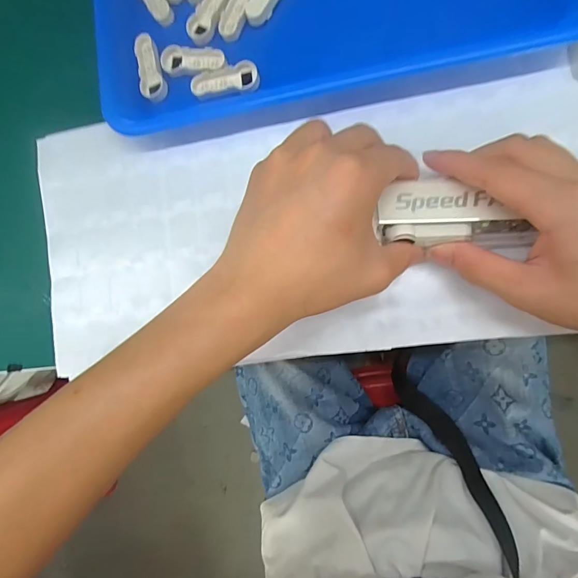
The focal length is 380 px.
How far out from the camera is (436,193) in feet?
0.743

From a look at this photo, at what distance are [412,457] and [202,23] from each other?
1.487 feet

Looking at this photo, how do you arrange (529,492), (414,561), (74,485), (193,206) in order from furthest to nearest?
(529,492)
(414,561)
(193,206)
(74,485)

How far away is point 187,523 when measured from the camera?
1.029 m

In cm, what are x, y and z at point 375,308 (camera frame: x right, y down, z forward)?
(6.0, 1.4, 26.7)

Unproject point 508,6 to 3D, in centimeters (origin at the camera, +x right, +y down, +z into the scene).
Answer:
(14.4, -18.5, 25.1)

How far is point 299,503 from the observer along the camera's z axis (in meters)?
0.401

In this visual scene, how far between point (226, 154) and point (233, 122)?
0.081 ft

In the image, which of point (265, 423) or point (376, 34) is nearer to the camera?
point (376, 34)

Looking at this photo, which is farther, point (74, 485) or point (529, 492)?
point (529, 492)

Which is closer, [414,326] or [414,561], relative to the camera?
[414,326]

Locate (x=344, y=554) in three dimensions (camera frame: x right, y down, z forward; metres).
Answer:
(0.053, 0.256, 0.369)

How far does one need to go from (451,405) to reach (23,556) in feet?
1.305

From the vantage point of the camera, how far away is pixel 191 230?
29.3 cm

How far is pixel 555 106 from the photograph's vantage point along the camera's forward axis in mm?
247

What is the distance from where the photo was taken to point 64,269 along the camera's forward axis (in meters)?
0.314

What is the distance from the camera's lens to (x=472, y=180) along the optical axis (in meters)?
0.213

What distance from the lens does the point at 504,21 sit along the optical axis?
0.253m

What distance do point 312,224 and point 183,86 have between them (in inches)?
7.59

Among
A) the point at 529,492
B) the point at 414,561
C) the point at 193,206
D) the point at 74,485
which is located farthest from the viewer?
the point at 529,492

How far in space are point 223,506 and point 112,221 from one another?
0.972 metres

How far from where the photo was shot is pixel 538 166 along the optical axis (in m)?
0.196

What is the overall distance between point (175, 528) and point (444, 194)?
1.132m
